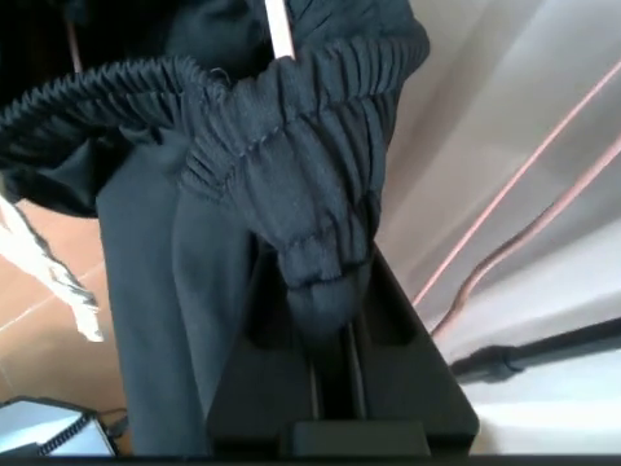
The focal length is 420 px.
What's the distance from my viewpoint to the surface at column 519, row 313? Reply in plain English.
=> About 26.8 inches.
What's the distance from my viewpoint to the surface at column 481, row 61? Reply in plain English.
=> About 19.7 inches.
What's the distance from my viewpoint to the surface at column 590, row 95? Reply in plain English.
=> About 16.7 inches.
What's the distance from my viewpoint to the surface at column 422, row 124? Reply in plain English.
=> About 25.2 inches.
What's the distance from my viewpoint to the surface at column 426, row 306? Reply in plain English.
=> About 33.7 inches.
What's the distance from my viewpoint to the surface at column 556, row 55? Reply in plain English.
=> About 16.8 inches.
